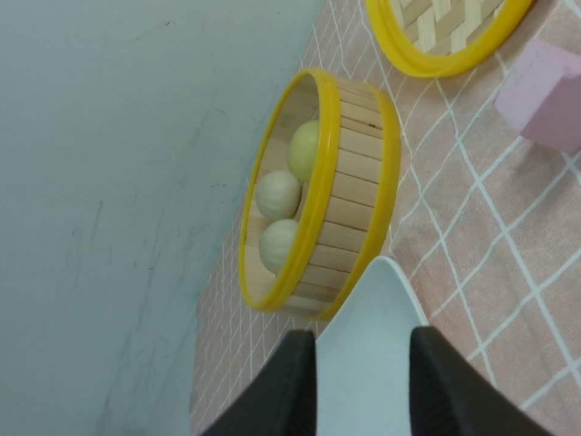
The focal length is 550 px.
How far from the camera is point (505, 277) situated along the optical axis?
27.7 centimetres

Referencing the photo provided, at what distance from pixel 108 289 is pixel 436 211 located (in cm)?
78.0

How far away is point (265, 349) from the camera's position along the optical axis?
62.6 centimetres

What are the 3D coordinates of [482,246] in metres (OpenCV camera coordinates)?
(0.108, 0.016, 0.300)

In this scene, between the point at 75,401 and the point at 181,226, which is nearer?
the point at 181,226

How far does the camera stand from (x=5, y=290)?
37.69 inches

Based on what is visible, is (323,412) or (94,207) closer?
(323,412)

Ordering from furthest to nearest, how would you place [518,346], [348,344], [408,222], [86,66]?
[86,66]
[348,344]
[408,222]
[518,346]

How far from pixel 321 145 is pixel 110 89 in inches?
19.33

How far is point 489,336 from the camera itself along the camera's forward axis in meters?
0.280

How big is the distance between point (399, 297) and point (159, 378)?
0.909 m

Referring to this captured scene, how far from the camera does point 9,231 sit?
897 mm

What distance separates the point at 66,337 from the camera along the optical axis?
103.9 cm

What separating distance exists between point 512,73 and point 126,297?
89.0 cm

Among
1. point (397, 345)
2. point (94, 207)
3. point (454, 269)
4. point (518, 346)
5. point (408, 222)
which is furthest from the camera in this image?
point (94, 207)

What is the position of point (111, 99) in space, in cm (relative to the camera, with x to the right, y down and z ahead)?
(-25.1, -16.7, 80.6)

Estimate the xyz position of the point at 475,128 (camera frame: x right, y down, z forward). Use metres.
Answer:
(0.113, -0.055, 0.329)

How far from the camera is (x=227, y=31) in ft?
2.540

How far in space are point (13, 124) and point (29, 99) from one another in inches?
1.83

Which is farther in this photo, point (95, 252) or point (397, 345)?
point (95, 252)

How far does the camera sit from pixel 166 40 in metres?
0.767

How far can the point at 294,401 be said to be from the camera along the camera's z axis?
0.282 ft

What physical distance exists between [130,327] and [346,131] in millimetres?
779
